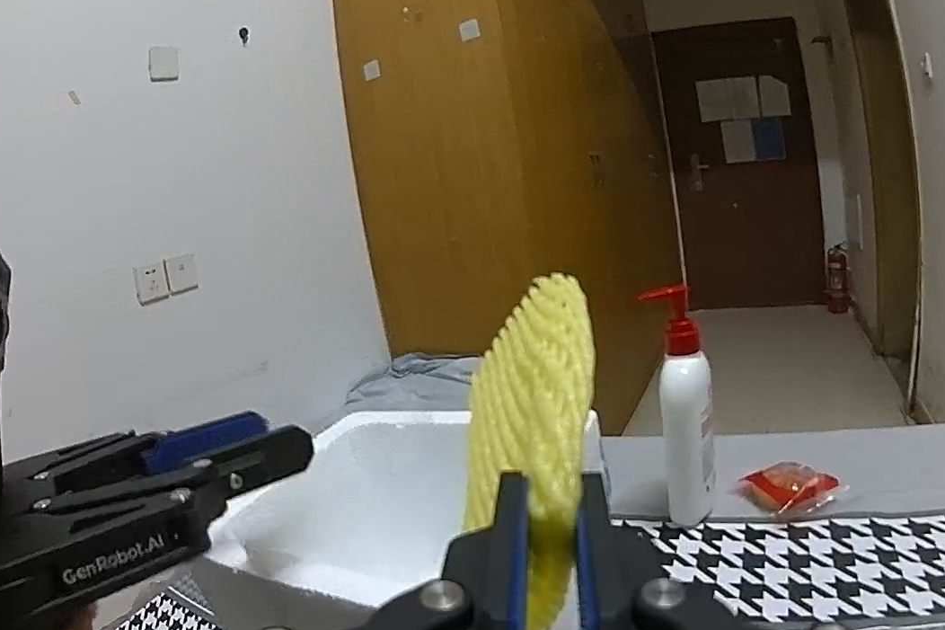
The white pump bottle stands 15.7 cm high.
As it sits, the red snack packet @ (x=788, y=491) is 2.6 cm tall.
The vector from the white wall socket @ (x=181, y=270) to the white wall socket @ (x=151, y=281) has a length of 8.9 cm.
